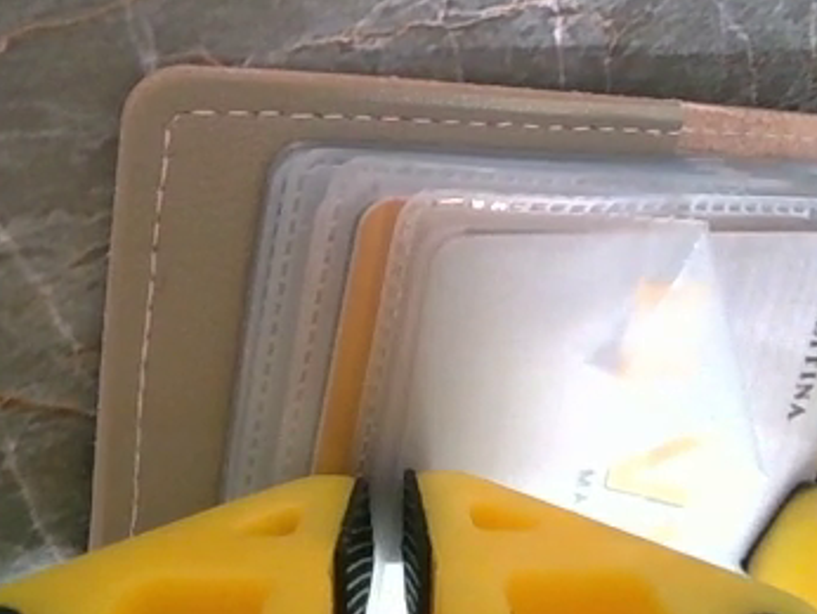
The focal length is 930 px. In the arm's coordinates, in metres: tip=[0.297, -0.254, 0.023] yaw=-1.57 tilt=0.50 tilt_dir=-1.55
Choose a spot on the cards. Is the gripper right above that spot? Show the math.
Cards: at (570, 357)
Where the gripper would land: (377, 509)
Offset right in the image ≈ 0.021 m
Offset up in the image ≈ 0.013 m
Image right, in the arm's axes = (cos(yaw), sin(yaw)) = (cos(-1.57), sin(-1.57)) = (0.001, -1.000)
Image up, in the arm's axes = (-sin(yaw), cos(yaw)) = (1.000, 0.001)
Move = offset right × image right + offset up × image up = 0.021 × (0.001, -1.000) + 0.013 × (1.000, 0.001) = (0.013, -0.021) m
New position = tip + move = (0.297, -0.254) + (0.013, -0.021) = (0.310, -0.275) m
Length of the move = √(0.013² + (-0.021)²) = 0.025 m
Lined up (within 0.02 m)? 0.025 ≥ 0.02, so no
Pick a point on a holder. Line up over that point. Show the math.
Holder: at (157, 312)
Where the gripper would land: (377, 509)
Offset right in the image ≈ -0.017 m
Offset up in the image ≈ 0.023 m
Image right, in the arm's axes = (cos(yaw), sin(yaw)) = (cos(-1.57), sin(-1.57)) = (0.001, -1.000)
Image up, in the arm's axes = (-sin(yaw), cos(yaw)) = (1.000, 0.001)
Move = offset right × image right + offset up × image up = -0.017 × (0.001, -1.000) + 0.023 × (1.000, 0.001) = (0.023, 0.017) m
New position = tip + move = (0.297, -0.254) + (0.023, 0.017) = (0.320, -0.237) m
Length of the move = √(0.023² + 0.017²) = 0.029 m
Lined up before the move (within 0.02 m)? 0.029 ≥ 0.02, so no
